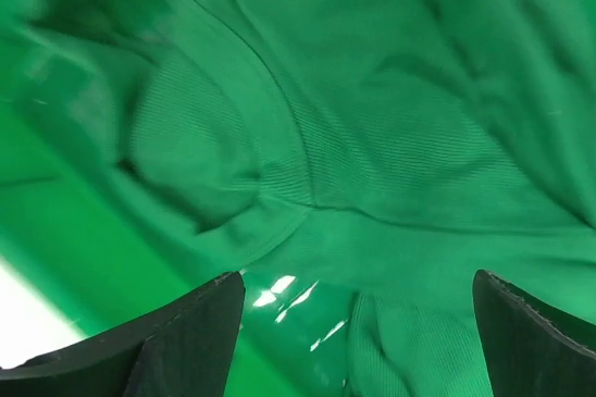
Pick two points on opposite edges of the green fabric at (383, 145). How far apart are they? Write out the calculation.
Actual span ≈ 20.0 cm
Edge pixels: (211, 267), (581, 7)
Apparent span = sqrt((581 - 211)^2 + (267 - 7)^2) = 452 px
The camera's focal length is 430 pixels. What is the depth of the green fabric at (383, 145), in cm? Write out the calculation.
Distance from the camera = focal length * actual span / apparent span = 430 * 20.0 / 452 = 19.0 cm
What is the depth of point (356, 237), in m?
0.208
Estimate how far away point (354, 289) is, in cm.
21.4
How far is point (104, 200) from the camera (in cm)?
20.5
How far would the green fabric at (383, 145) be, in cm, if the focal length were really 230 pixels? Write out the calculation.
Distance from the camera = focal length * actual span / apparent span = 230 * 20.0 / 452 = 10.2 cm
